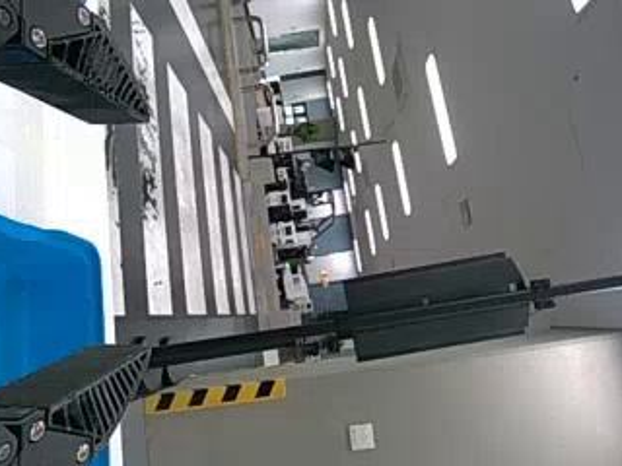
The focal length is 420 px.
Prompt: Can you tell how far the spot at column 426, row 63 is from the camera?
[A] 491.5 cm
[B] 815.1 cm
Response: A

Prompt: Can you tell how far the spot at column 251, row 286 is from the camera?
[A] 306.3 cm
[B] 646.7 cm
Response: B

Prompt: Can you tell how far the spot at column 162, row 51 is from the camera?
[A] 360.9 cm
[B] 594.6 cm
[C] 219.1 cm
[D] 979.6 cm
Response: A

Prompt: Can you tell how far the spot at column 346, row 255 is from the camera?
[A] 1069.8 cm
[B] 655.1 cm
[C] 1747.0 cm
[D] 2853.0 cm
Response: A

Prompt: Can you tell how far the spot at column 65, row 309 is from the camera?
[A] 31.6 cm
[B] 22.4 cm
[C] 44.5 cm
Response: C

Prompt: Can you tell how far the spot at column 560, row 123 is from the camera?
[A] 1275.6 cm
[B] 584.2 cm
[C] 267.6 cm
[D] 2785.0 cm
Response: C

